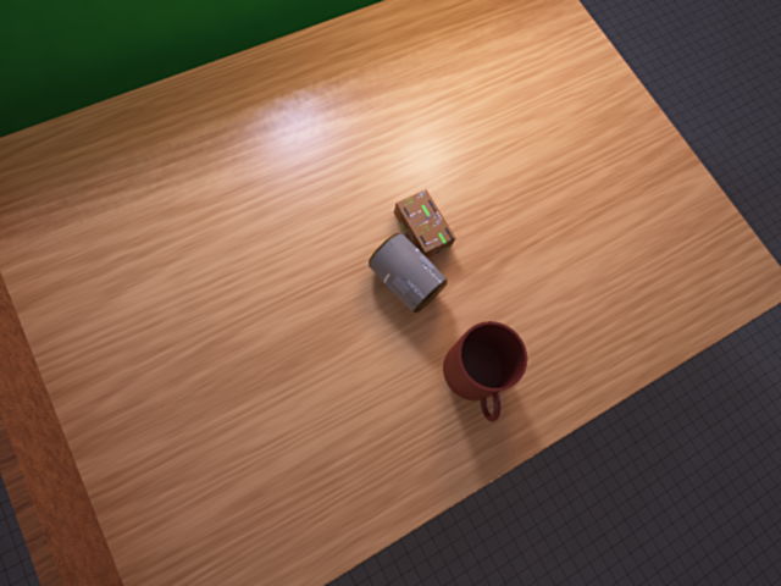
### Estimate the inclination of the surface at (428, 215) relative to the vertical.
90 degrees

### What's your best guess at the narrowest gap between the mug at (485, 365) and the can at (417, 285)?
74 mm

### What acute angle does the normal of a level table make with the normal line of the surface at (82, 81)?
90 degrees

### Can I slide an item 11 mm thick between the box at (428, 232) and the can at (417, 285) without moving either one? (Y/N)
N

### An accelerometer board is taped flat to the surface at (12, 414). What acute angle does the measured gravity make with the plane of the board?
0 degrees

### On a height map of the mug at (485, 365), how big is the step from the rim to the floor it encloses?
106 mm

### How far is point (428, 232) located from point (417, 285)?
109 mm

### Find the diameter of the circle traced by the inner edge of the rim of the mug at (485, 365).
90 mm

